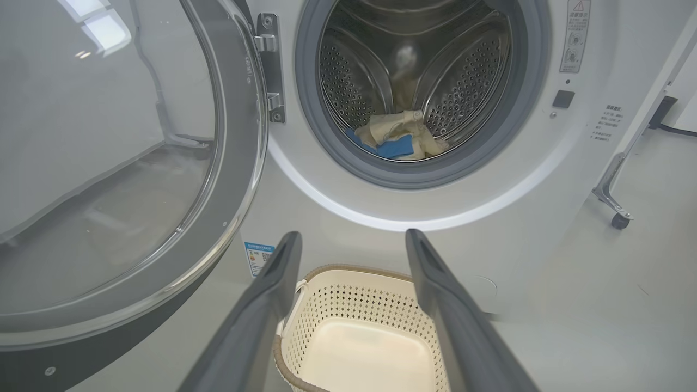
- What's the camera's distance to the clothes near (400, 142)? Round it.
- Depth: 56 cm.
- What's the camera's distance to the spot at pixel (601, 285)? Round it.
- Depth: 69 cm.
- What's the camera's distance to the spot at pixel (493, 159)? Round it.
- Depth: 40 cm.
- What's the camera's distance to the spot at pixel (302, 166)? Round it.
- Depth: 44 cm.
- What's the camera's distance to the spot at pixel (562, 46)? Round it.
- Depth: 31 cm.
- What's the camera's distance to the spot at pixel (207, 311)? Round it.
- Depth: 55 cm.
